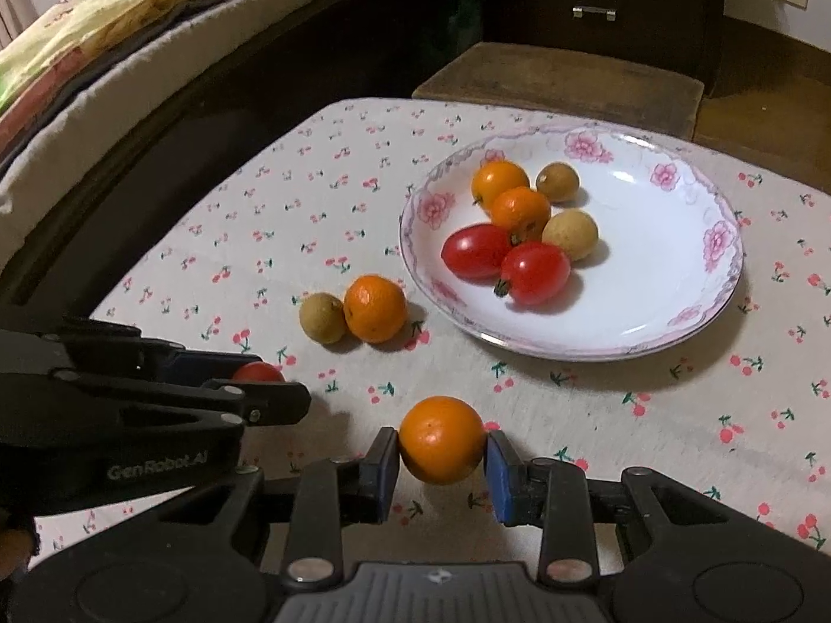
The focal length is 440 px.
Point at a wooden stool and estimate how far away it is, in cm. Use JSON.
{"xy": [560, 77], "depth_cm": 37.8}
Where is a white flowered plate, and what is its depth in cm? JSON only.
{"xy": [671, 294], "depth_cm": 20.4}
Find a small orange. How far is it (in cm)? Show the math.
Pixel: (442, 440)
Opposite edges: (426, 398), (458, 481)
Apparent size = sqrt((458 - 426)^2 + (481 - 398)^2) = 89 px
Physical size: about 2.9 cm
Distance = focal length * physical size / apparent size = 440 * 2.9 / 89 = 14.3 cm
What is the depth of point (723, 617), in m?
0.040
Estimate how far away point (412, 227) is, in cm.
23.7
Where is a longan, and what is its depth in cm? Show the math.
Pixel: (323, 318)
Opposite edges: (316, 292), (327, 345)
Apparent size = sqrt((327 - 316)^2 + (345 - 292)^2) = 54 px
Physical size: about 2.9 cm
Distance = focal length * physical size / apparent size = 440 * 2.9 / 54 = 23.6 cm
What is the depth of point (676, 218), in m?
0.229
